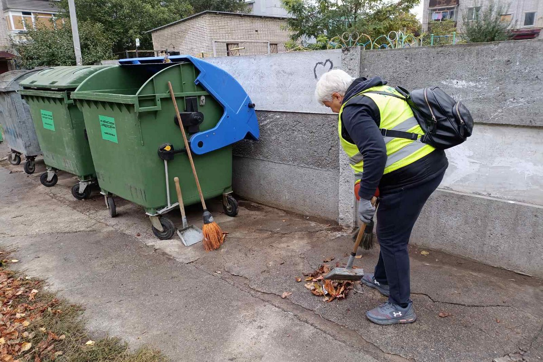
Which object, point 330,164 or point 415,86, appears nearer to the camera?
point 415,86

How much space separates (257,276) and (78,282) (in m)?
1.55

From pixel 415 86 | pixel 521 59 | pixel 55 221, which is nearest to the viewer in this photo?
pixel 521 59

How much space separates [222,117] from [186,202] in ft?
3.27

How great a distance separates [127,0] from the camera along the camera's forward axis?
2109 centimetres

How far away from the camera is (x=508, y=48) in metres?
2.83

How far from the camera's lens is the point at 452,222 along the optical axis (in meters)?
3.30

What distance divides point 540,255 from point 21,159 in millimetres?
8682

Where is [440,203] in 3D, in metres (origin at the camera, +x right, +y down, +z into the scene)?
(1.46, 0.20, 3.33)

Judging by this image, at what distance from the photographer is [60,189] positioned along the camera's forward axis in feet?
19.9

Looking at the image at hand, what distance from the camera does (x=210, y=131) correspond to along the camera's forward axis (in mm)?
4094

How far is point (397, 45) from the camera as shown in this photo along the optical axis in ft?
12.2

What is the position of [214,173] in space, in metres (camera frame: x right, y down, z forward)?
(-0.65, -0.09, 4.41)

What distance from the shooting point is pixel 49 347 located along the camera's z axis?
2.47 meters

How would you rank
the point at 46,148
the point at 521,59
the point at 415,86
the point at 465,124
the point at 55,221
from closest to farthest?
the point at 465,124
the point at 521,59
the point at 415,86
the point at 55,221
the point at 46,148

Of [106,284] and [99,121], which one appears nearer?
[106,284]

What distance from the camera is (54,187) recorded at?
618 centimetres

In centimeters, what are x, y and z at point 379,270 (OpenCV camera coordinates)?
(81, 67, 290)

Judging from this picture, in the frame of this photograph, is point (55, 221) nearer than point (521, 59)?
No

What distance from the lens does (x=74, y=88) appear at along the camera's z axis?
4.99 meters

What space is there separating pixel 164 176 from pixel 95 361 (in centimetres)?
195

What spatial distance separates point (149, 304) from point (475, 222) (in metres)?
2.69

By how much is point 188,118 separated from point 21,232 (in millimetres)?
2463
